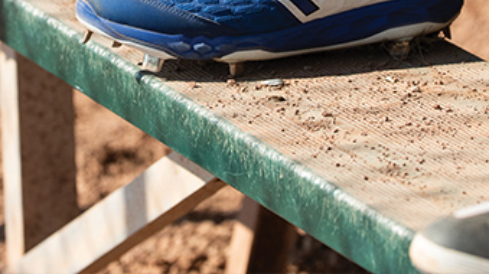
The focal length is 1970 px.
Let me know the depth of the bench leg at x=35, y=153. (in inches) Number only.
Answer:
73.2
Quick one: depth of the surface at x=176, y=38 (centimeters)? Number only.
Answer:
137.7
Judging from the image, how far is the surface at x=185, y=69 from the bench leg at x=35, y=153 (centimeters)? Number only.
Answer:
49.6
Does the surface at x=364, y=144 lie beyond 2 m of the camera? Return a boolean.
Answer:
False
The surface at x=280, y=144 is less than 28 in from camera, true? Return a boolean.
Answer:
False
